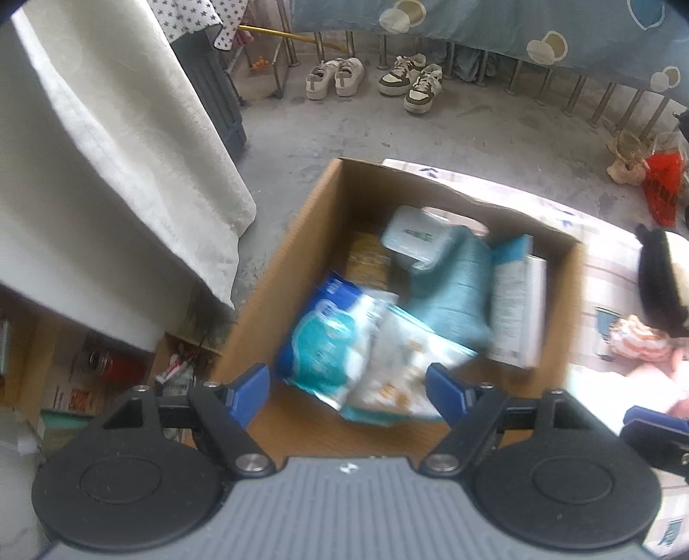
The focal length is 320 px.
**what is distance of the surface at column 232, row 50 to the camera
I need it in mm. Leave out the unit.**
1178

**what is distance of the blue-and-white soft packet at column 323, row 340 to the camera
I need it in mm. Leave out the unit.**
315

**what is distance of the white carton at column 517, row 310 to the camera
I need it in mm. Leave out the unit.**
293

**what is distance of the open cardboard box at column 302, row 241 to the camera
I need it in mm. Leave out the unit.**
324

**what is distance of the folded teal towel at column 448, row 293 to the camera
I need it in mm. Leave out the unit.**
303

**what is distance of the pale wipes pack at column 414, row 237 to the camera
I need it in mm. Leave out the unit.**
345

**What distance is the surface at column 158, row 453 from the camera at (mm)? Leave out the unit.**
57

